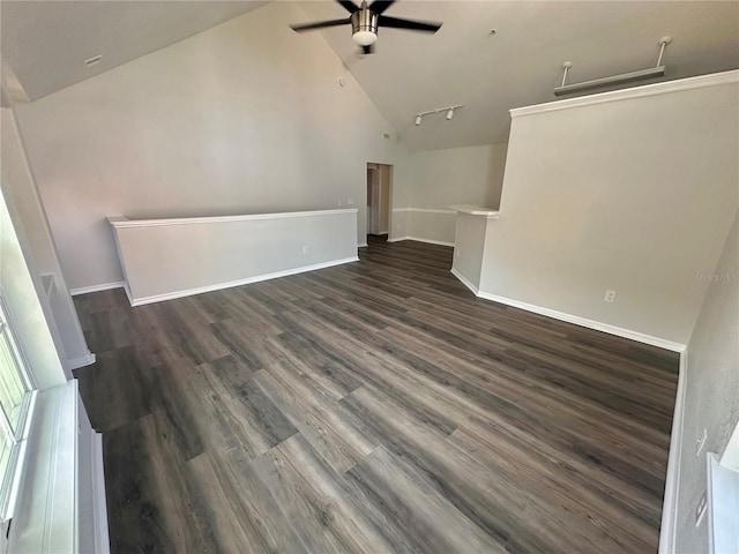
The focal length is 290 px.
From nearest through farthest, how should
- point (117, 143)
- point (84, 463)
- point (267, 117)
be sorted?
point (84, 463) < point (117, 143) < point (267, 117)

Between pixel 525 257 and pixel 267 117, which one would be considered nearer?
pixel 525 257

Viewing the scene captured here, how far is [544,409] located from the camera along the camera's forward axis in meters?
2.02

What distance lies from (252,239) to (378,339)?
265 cm

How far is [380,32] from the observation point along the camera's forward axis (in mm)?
4641

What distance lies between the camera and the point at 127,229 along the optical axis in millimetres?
3363

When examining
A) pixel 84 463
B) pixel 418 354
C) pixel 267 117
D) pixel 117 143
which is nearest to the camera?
pixel 84 463

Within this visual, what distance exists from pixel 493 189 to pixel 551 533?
653cm

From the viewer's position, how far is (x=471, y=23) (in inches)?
147

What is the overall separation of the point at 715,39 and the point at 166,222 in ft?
20.5

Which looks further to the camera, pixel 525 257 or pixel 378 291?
pixel 378 291

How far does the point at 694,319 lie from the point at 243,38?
264 inches

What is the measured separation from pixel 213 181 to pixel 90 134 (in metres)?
1.45

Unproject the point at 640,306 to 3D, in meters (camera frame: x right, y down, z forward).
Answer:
(2.70, 0.29, 2.91)

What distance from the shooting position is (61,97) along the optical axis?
11.2 ft

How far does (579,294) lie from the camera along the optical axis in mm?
3248

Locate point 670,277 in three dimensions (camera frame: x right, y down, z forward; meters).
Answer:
(2.80, 0.01, 2.72)

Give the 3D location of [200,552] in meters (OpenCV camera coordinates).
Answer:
(-0.70, 1.14, 1.21)

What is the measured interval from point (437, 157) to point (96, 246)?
6.97m

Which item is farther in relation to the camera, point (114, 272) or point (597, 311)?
point (114, 272)

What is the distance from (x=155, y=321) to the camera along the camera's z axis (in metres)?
3.19

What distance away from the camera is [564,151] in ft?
9.98

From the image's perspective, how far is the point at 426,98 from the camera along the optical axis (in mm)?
5645
